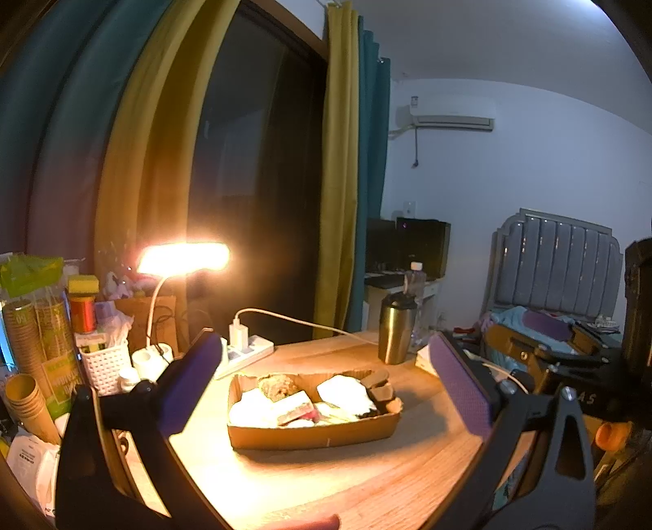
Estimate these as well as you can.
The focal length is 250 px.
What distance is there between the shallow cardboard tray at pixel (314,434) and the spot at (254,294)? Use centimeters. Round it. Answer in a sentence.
That's roughly 72 centimetres.
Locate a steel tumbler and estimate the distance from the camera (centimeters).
(395,330), 55 centimetres
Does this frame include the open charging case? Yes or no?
No.
